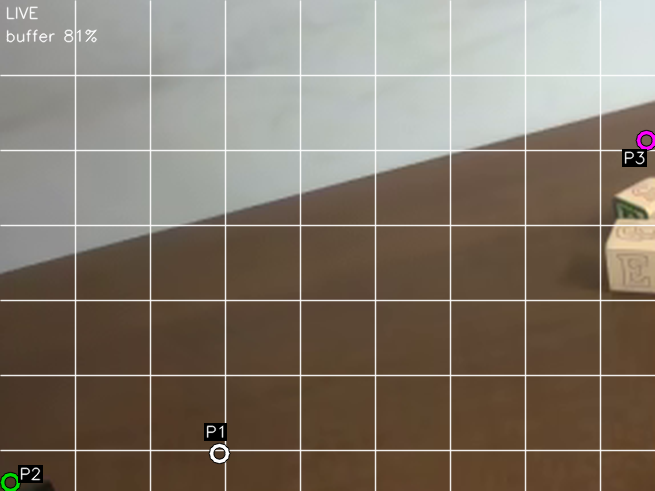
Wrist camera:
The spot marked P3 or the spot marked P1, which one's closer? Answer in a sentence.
Of the spot marked P1 and the spot marked P3, the camera is closer to the spot marked P1.
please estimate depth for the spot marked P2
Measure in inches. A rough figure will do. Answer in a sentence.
The camera is separated from the spot marked P2 by 16 inches.
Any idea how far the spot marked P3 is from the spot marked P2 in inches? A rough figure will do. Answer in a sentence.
The direct distance between the spot marked P3 and the spot marked P2 works out to 19 inches.
